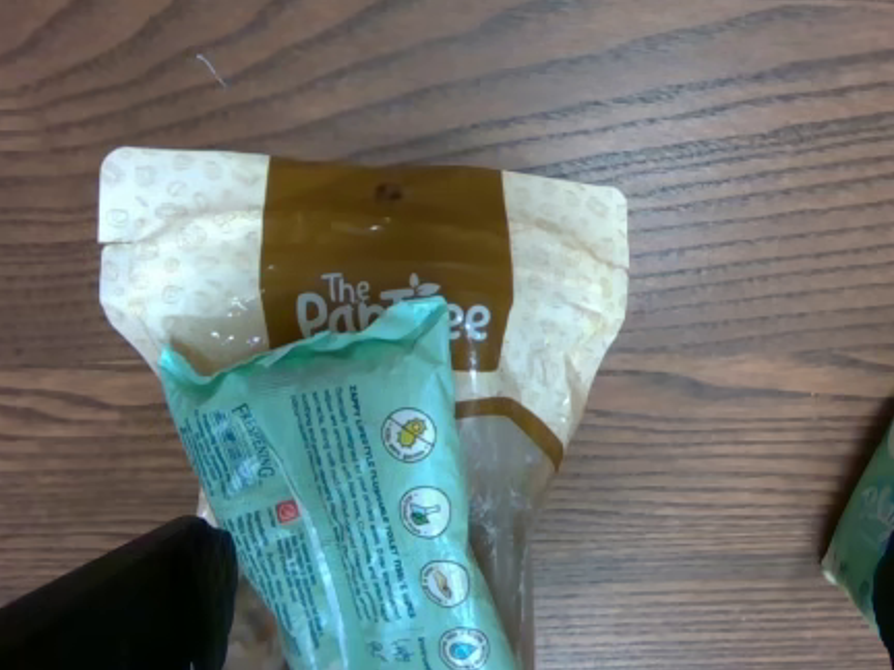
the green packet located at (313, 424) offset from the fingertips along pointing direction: 2.4 in
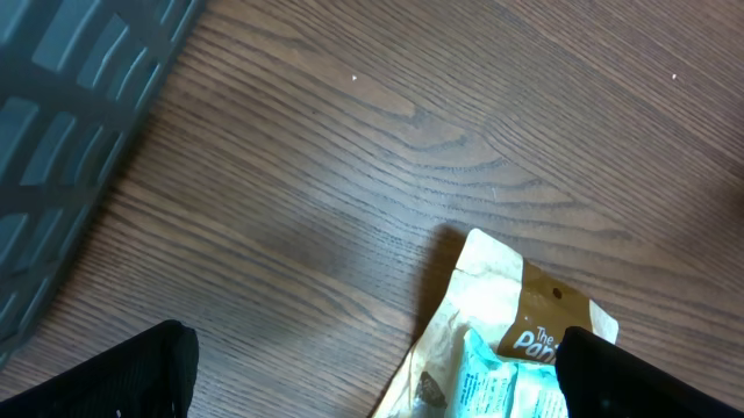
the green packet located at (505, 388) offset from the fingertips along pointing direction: 2.6 in
